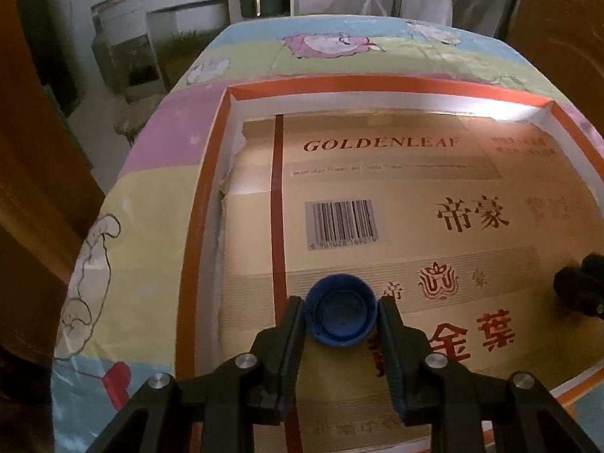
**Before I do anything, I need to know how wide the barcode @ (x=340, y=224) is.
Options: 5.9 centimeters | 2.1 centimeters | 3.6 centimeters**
3.6 centimeters

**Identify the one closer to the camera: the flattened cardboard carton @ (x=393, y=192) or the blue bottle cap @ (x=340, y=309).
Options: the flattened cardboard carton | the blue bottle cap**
the blue bottle cap

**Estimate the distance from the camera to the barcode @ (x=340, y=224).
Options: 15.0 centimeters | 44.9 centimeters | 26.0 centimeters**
15.0 centimeters

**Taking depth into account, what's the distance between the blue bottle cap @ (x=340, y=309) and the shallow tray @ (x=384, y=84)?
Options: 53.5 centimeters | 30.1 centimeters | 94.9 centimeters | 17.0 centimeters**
17.0 centimeters

